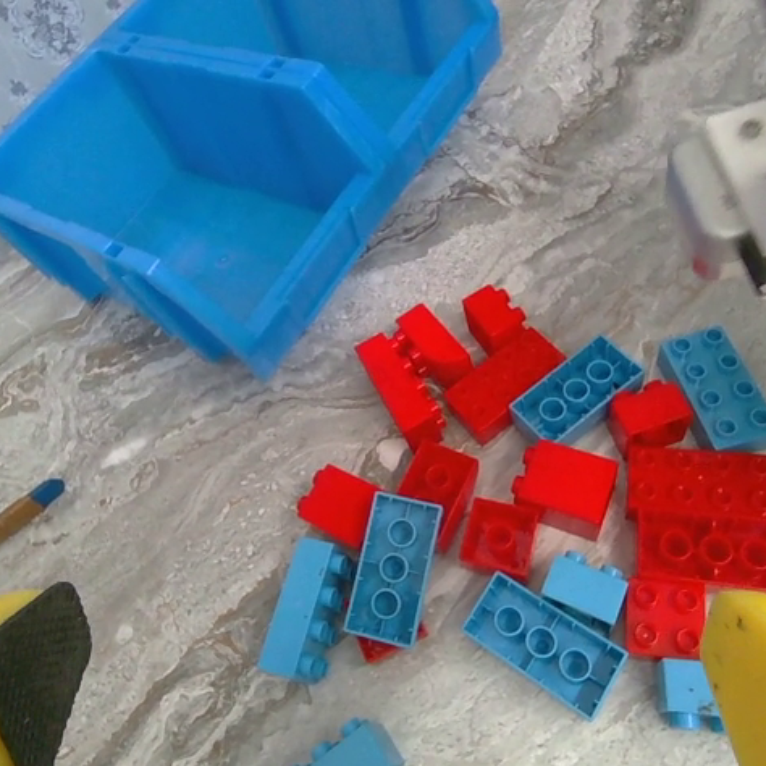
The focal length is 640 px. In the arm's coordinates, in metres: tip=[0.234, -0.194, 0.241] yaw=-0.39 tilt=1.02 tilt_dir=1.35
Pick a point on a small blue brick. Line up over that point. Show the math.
Small blue brick: at (734, 419)
Where the gripper would land: (527, 726)
Gap right in the picture ≈ 0.114 m
Gap up in the picture ≈ 0.126 m
Picture right, in the arm's axes = (cos(yaw), sin(yaw)) = (cos(-0.39), sin(-0.39)) = (0.925, -0.380)
Picture up, in the arm's axes = (-sin(yaw), cos(yaw)) = (0.380, 0.925)
Move = gap right * picture right + gap up * picture up = 0.114 * (0.925, -0.380) + 0.126 * (0.380, 0.925) = (0.153, 0.073) m
Target = tip + move = (0.234, -0.194) + (0.153, 0.073) = (0.387, -0.121) m
Distance to move = sqrt(0.153^2 + 0.073^2) = 0.170 m
Lined up already (within 0.02 m)? 0.170 >= 0.02, so no
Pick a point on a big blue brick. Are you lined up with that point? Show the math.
Big blue brick: at (393, 572)
Where the gripper would land: (527, 726)
Gap right in the picture ≈ -0.050 m
Gap up in the picture ≈ 0.062 m
Picture right, in the arm's axes = (cos(yaw), sin(yaw)) = (cos(-0.39), sin(-0.39)) = (0.925, -0.380)
Picture up, in the arm's axes = (-sin(yaw), cos(yaw)) = (0.380, 0.925)
Move = gap right * picture right + gap up * picture up = -0.050 * (0.925, -0.380) + 0.062 * (0.380, 0.925) = (-0.023, 0.076) m
Target = tip + move = (0.234, -0.194) + (-0.023, 0.076) = (0.211, -0.118) m
Distance to move = sqrt((-0.023)^2 + 0.076^2) = 0.079 m
Lined up (within 0.02 m)? 0.079 >= 0.02, so no
